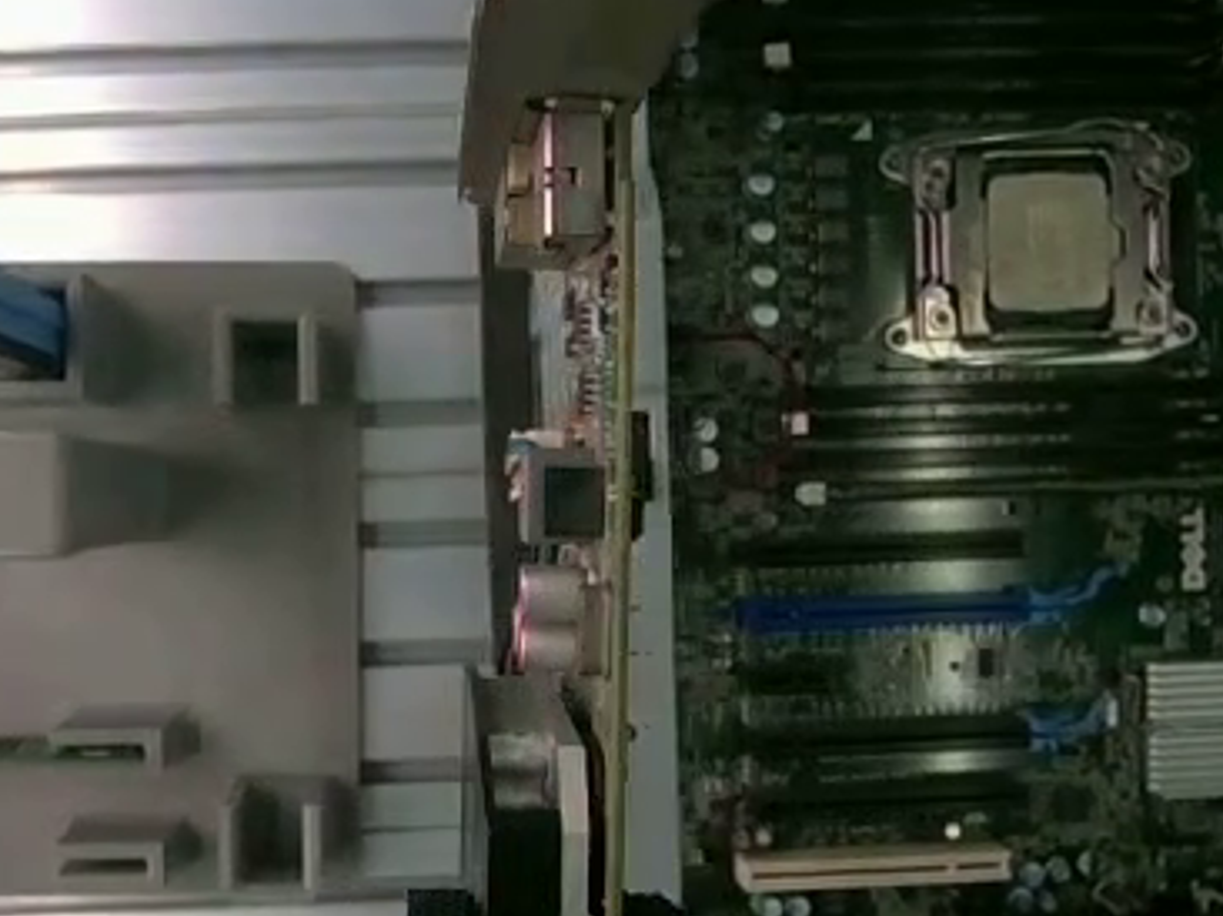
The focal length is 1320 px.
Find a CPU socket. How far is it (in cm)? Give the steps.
Position in the image: (1037, 222)
Endpoints: (917, 248), (1167, 240)
Span in the image = √((1167 − 917)² + (248 − 240)²) = 250 px
Actual span ≈ 8.2 cm
Distance = focal length × actual span ÷ span in the image = 1320 × 8.2 ÷ 250 = 43.3 cm
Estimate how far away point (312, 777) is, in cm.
43.8
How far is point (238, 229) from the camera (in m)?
0.44
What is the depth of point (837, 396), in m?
0.42
